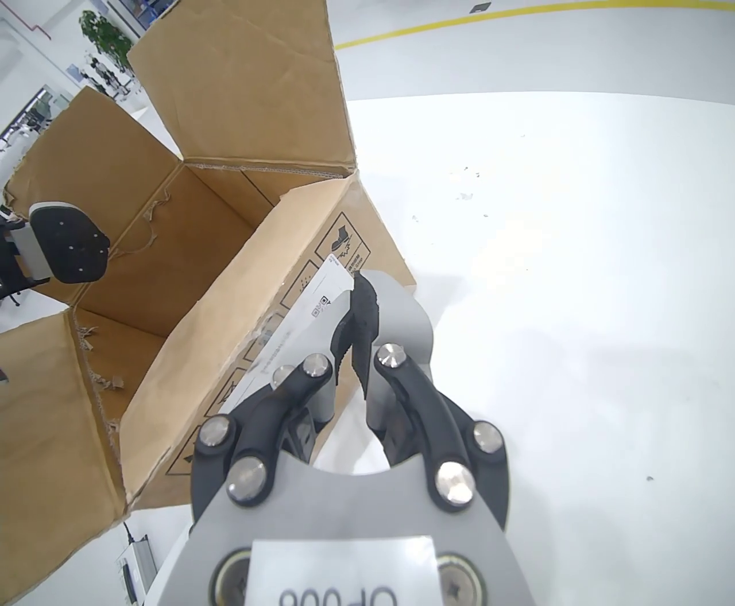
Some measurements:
viewer distance to pixel (x=103, y=48) (centimetres):
418.1
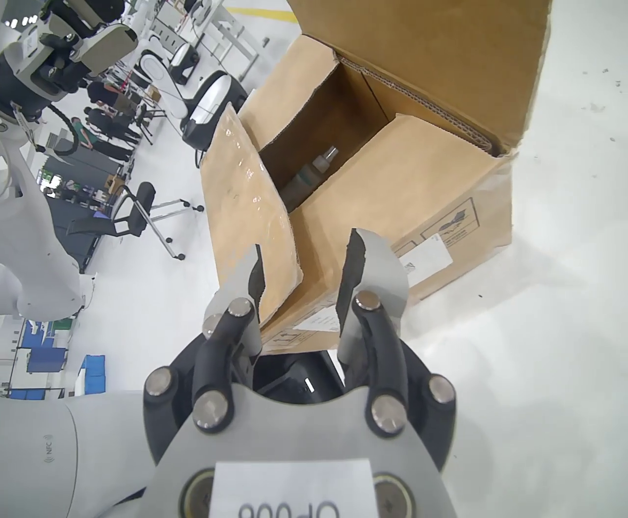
viewer distance to the dark bottle @ (x=314, y=169) (centimetres):
37.4
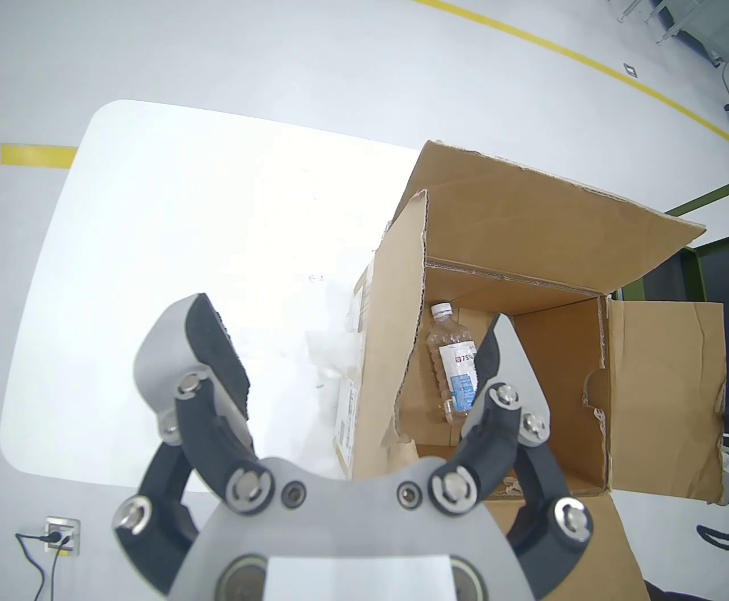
viewer distance to the bottle @ (x=453, y=365) (centimetres):
38.7
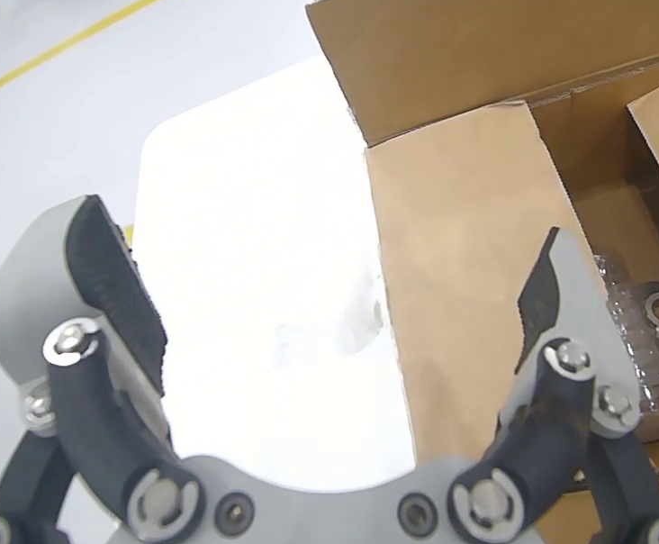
viewer distance to pixel (x=430, y=171) (centimetres):
29.9
